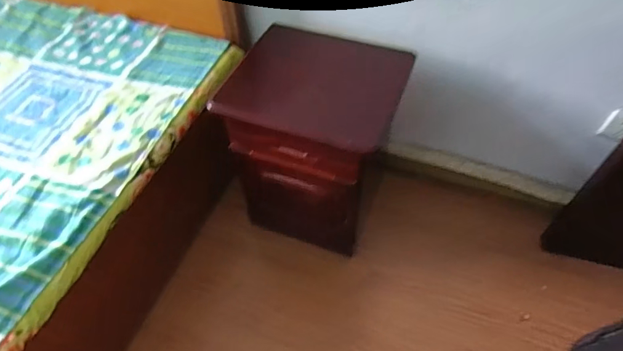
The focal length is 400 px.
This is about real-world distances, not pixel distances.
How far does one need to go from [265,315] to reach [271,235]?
0.851 ft

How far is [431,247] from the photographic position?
1.45m

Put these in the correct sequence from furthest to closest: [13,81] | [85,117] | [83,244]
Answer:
[13,81], [85,117], [83,244]

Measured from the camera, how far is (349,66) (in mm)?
1079

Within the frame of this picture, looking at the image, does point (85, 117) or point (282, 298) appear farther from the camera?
point (282, 298)

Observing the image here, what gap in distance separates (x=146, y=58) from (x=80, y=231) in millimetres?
604

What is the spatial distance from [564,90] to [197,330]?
50.90 inches

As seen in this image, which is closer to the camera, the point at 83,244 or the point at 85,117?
the point at 83,244

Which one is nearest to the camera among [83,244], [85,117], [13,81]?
[83,244]

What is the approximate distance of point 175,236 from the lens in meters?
1.29

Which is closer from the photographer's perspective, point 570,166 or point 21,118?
point 21,118

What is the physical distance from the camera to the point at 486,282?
4.464 feet

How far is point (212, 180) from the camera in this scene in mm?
1370

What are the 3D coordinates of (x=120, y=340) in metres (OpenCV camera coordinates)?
(-0.557, 0.483, 1.162)

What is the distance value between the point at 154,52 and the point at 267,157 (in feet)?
1.81

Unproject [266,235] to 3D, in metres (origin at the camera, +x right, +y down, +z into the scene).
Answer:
(-0.153, 0.203, 1.341)

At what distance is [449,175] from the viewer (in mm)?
1410

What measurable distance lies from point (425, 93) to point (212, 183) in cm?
79.3

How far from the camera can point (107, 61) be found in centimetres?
122.0

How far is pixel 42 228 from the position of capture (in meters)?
0.86

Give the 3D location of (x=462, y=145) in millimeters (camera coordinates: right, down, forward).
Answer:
(520, -103, 1371)

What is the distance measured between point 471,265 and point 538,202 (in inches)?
12.11

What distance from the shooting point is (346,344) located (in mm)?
1147
